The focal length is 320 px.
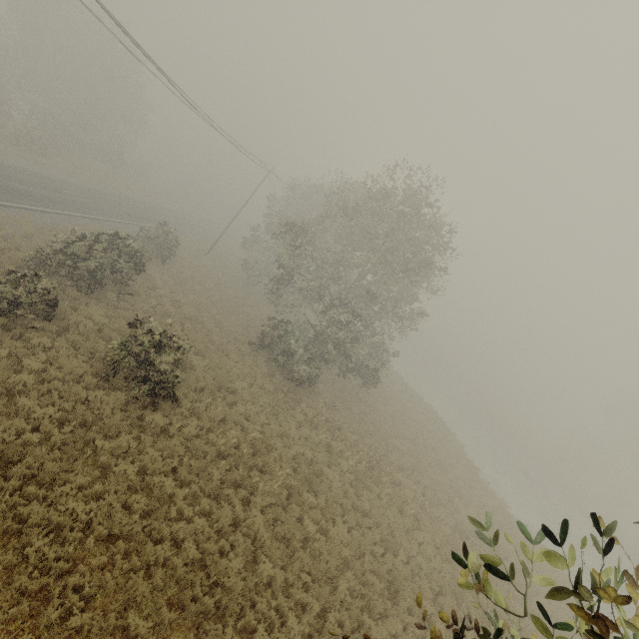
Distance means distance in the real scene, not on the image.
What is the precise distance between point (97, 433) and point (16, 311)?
517 centimetres

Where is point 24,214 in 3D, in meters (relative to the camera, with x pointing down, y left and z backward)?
(-6.06, 16.97, -18.38)

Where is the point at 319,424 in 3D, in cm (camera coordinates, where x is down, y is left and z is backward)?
(583, 3, -1769)

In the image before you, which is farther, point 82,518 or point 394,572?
point 394,572

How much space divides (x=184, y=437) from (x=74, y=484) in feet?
12.5

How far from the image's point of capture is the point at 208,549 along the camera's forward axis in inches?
335

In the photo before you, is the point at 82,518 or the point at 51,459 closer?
the point at 82,518

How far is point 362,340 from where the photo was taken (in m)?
22.3

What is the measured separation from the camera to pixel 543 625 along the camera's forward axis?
1916 mm

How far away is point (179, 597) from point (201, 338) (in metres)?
12.0

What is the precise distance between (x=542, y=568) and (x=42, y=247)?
31370 millimetres

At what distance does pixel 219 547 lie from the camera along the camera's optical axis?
9047 millimetres

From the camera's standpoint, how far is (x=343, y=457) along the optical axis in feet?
54.3

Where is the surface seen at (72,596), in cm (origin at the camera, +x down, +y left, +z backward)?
(535, 477, -617)

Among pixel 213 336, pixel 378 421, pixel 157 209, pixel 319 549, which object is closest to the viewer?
pixel 319 549

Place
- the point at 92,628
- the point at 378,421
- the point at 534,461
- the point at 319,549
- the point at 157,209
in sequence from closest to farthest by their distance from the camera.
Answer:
the point at 92,628 → the point at 319,549 → the point at 378,421 → the point at 157,209 → the point at 534,461

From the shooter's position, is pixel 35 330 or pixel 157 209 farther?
pixel 157 209

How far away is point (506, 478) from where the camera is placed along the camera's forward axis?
32188 millimetres

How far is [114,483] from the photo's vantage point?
28.2 ft
